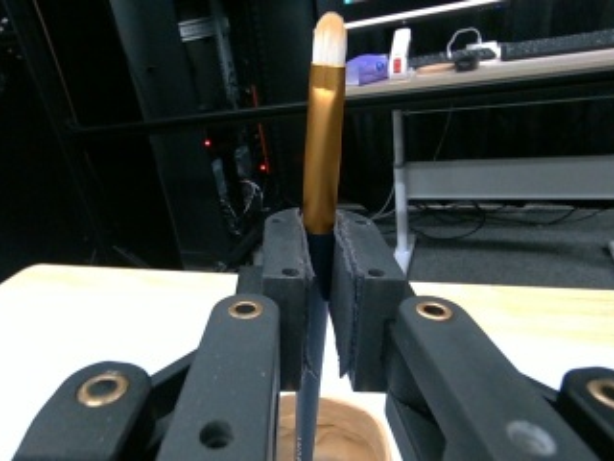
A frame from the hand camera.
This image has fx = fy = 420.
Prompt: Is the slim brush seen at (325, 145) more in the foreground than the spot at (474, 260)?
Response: yes

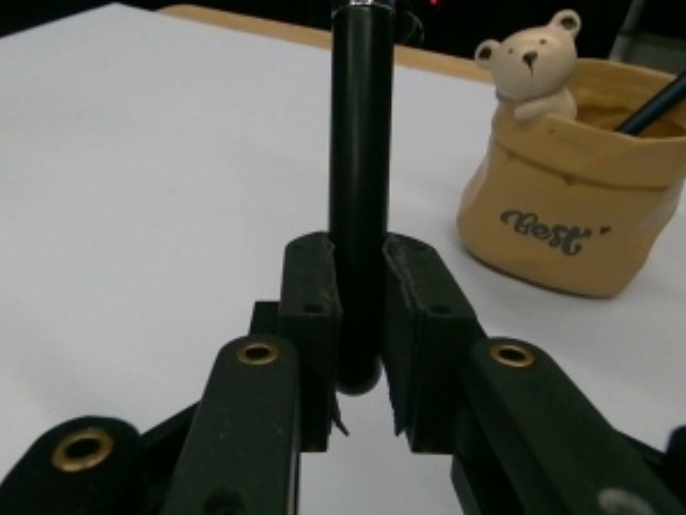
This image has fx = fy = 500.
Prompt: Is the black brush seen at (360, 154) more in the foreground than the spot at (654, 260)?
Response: yes

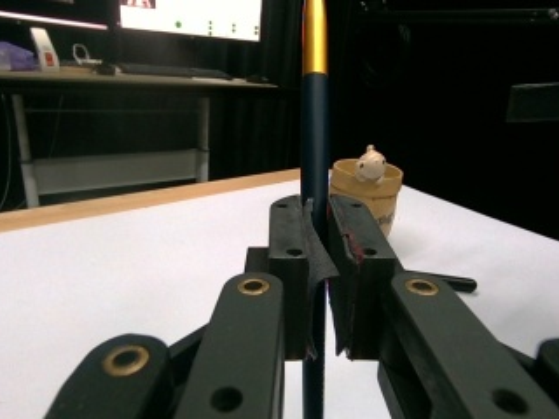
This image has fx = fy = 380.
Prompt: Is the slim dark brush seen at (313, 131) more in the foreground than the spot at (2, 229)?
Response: yes

